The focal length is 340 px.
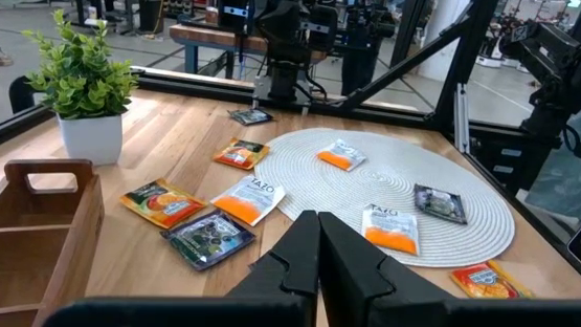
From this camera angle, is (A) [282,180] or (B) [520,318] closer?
(B) [520,318]

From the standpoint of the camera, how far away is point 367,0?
163.5 centimetres

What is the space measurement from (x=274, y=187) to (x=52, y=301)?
0.28 meters

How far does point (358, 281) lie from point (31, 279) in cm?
30.7

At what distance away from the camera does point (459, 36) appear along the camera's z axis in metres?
0.69

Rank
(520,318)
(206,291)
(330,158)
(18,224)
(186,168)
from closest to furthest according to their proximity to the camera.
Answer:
(520,318) → (206,291) → (18,224) → (186,168) → (330,158)

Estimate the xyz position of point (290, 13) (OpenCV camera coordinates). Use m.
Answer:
(0.000, -0.221, 0.503)

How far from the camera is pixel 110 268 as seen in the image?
11.56 inches

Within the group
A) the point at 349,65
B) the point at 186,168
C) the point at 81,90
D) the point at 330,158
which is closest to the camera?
the point at 81,90

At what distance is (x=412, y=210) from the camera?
44.0 cm

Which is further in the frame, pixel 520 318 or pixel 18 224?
pixel 18 224

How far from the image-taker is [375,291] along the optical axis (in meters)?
0.06

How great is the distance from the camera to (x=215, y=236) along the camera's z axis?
34.7cm

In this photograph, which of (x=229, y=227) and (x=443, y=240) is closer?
(x=229, y=227)

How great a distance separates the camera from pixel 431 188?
0.49m

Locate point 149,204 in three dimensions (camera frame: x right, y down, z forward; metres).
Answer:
(-0.157, 0.046, 0.377)

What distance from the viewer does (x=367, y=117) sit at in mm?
746

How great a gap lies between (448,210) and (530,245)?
0.10 metres

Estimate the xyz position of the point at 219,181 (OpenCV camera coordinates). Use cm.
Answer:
(-9.3, 2.4, 44.4)

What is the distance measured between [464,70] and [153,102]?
25.24 inches

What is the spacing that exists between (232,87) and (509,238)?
1.964 feet

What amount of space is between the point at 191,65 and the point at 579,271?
1649 millimetres

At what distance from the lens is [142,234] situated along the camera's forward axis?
1.109 ft
